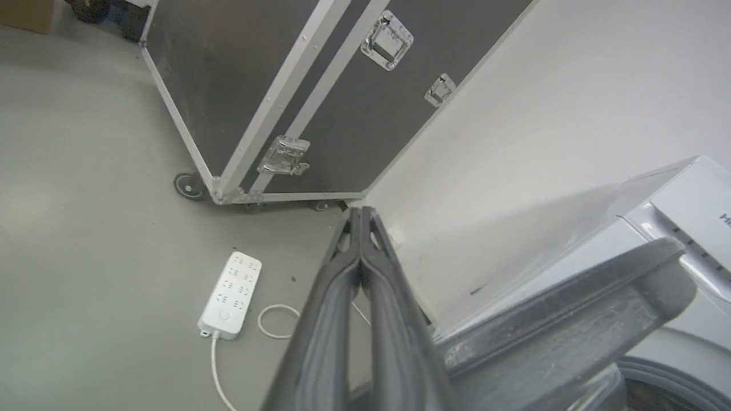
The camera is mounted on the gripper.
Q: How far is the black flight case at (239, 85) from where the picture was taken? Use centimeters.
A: About 75.4cm from the camera.
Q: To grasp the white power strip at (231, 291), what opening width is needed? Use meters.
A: I'd say 0.098m.
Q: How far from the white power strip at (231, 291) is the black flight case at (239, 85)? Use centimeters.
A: Best guess: 55.6cm.
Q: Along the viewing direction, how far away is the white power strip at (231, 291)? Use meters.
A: It's about 0.735m away.
